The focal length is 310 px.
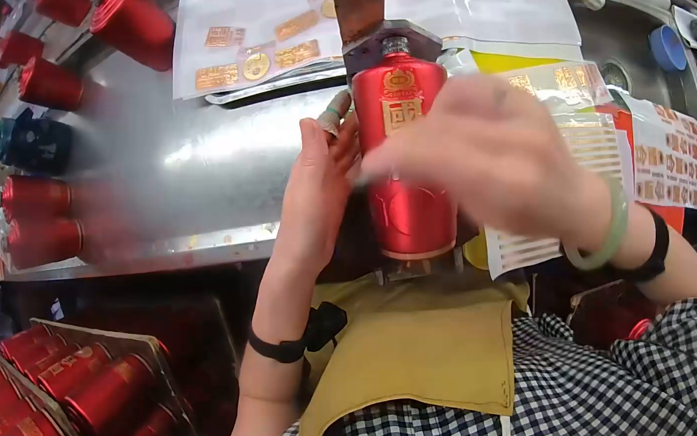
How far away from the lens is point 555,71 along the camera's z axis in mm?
320

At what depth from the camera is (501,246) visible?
334 millimetres

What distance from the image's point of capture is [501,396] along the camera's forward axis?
17.0 cm

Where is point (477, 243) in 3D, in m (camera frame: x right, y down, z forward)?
(0.153, 0.032, 0.343)

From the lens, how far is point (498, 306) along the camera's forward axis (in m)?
0.28

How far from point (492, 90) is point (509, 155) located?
3.9 cm

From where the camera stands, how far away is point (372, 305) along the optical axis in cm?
35.7

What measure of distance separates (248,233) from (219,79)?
0.696ft

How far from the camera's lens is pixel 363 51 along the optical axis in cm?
26.2

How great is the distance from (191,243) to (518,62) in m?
0.51

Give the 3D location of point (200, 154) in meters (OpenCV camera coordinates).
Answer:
(-0.208, -0.085, 0.385)

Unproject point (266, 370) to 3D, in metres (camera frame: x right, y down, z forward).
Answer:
(-0.094, 0.161, 0.294)

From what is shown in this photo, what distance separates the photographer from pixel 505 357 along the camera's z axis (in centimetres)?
20.2

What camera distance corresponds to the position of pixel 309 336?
321 mm

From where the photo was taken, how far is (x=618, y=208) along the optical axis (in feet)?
0.48
